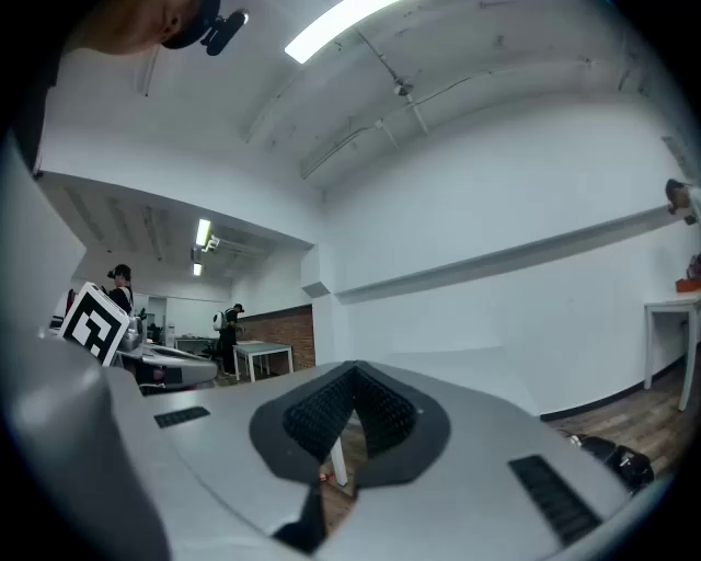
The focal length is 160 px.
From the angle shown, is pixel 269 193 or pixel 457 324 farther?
pixel 269 193

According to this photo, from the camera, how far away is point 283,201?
6.006 feet

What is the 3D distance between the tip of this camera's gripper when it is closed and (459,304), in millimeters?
1514

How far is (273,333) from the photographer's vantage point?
3.307m

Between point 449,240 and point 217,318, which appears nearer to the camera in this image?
point 449,240

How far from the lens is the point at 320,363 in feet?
6.650

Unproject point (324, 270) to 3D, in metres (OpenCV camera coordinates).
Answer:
(-0.365, -0.142, 2.035)

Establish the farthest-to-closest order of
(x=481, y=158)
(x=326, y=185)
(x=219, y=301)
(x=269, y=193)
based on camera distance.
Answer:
(x=219, y=301), (x=326, y=185), (x=269, y=193), (x=481, y=158)

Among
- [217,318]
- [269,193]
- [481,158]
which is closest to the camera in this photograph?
[481,158]

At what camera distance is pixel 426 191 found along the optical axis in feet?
4.708

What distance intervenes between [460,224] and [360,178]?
1.436 m

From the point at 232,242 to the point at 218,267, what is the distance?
2571 mm

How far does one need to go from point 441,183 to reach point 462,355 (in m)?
1.567

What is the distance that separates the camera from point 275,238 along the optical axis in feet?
6.068

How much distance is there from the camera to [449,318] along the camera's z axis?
4.379 feet

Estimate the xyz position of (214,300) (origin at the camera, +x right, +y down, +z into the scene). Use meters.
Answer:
(-5.074, 0.700, 4.937)

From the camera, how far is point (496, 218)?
1.037 meters

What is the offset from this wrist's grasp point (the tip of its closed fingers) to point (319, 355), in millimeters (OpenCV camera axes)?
(-452, 925, 1946)

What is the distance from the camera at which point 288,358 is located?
9.089ft

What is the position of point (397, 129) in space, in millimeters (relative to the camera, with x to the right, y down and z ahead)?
(496, -1757, 1488)

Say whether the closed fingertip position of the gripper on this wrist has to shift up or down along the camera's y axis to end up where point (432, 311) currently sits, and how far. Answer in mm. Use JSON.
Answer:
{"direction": "down", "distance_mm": 228}

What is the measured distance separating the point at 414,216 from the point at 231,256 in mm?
4757

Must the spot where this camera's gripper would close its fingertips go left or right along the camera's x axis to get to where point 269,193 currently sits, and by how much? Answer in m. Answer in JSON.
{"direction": "left", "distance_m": 0.987}

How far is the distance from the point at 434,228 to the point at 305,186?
1855 mm

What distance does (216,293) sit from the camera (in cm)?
503.8

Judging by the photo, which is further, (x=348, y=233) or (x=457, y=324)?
(x=348, y=233)

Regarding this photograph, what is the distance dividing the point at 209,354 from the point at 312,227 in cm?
481.1
